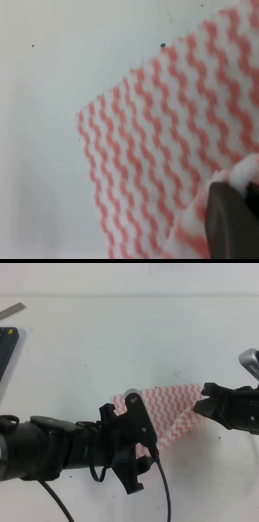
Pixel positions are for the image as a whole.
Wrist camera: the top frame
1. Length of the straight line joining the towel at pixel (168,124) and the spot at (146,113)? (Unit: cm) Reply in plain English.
The actual distance between the towel at pixel (168,124) and the spot at (146,113) is close to 2.1 cm.
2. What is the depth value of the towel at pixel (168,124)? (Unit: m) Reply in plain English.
The distance between the lens and the towel at pixel (168,124) is 0.234 m.
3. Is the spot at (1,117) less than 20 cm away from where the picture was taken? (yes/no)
No
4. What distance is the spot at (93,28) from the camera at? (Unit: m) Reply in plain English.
The z-distance from the camera to the spot at (93,28) is 0.296 m.
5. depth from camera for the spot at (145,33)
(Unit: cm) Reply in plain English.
Relative to the camera, the spot at (145,33) sits at a depth of 25.9 cm.
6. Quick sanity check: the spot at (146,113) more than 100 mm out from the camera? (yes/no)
Yes
